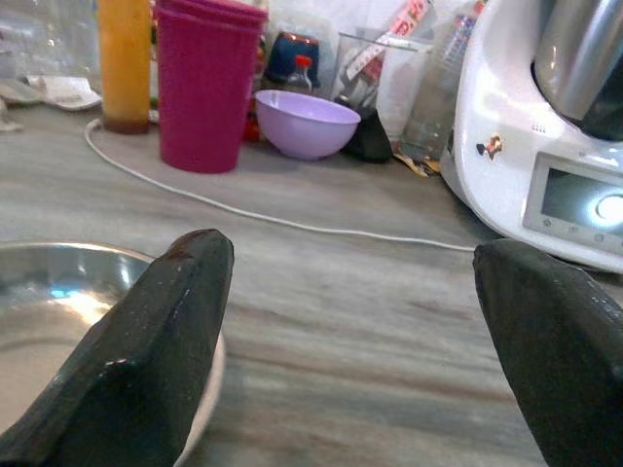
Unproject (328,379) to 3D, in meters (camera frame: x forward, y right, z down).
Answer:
(0.203, 0.010, 0.078)

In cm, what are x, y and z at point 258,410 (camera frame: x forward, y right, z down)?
(17.9, -2.3, 8.3)

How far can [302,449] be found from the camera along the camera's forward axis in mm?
167

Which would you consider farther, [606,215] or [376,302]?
[606,215]

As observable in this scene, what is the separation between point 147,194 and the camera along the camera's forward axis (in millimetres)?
341

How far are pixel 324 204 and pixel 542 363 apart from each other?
0.326 meters

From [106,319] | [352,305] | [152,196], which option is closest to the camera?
[106,319]

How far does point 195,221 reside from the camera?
31.8 centimetres

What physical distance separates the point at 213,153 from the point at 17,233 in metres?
0.188

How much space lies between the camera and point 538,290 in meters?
0.074

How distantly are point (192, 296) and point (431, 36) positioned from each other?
0.613 metres

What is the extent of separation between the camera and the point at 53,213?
28.5 centimetres

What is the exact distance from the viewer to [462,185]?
391 millimetres

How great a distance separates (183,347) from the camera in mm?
67

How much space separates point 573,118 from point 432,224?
0.585ft

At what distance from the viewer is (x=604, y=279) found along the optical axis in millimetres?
369

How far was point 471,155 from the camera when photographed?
390 millimetres

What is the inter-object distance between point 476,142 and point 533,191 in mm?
72

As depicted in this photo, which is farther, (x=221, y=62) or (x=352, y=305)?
(x=221, y=62)

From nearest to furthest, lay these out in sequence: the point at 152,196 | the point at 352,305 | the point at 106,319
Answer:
the point at 106,319 → the point at 352,305 → the point at 152,196

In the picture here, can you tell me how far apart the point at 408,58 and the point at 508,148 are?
0.230 meters

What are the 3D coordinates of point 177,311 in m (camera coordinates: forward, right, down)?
(0.065, -0.022, 0.014)

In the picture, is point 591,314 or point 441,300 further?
point 441,300
